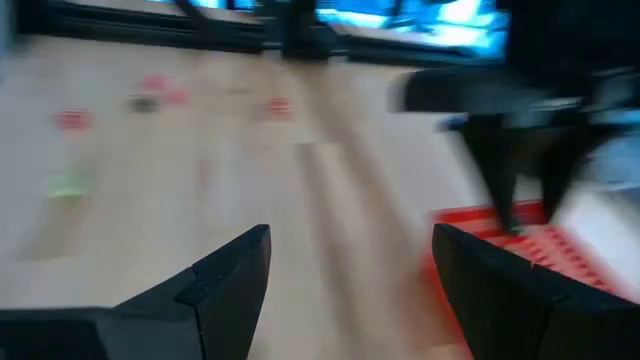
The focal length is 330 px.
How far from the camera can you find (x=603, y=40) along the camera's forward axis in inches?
6.14

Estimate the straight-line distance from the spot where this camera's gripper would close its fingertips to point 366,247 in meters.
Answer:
0.17

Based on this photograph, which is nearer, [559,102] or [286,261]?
[559,102]

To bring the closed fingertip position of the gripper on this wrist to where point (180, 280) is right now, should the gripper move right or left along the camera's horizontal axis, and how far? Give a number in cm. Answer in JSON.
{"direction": "left", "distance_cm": 4.1}

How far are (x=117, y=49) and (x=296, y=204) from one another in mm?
354

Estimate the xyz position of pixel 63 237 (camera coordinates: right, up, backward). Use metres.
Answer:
(-0.191, -0.042, -0.232)

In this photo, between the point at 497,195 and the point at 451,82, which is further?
the point at 497,195

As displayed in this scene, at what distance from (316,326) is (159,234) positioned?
0.453 ft

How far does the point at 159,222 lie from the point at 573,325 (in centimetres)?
26.7

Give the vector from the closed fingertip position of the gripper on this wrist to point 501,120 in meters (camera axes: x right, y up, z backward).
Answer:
(0.078, 0.048, -0.053)

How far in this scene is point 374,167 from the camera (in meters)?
0.35

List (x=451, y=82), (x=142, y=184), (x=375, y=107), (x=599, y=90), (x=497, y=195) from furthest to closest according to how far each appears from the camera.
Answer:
(x=375, y=107) > (x=142, y=184) > (x=497, y=195) > (x=599, y=90) > (x=451, y=82)

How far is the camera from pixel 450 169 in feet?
1.24

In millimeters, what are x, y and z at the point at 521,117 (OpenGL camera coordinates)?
(93, 30, -154)

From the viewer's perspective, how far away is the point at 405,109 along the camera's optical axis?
0.17 meters

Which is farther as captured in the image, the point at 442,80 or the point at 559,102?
the point at 559,102

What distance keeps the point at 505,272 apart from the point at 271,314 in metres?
0.18

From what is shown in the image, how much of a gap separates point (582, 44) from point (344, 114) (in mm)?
283

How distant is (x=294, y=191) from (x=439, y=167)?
178 mm

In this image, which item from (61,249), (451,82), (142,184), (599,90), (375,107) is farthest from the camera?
(375,107)

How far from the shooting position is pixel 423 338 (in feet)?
0.74

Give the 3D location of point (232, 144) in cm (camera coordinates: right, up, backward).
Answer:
(-9.9, 3.7, -34.0)

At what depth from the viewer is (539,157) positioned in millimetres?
222

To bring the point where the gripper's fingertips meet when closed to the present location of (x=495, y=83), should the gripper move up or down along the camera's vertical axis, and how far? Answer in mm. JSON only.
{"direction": "up", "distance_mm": 59}

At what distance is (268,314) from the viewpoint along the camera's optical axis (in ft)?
0.72

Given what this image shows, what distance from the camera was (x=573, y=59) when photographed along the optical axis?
0.16 metres

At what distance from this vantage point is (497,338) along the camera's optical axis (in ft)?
0.24
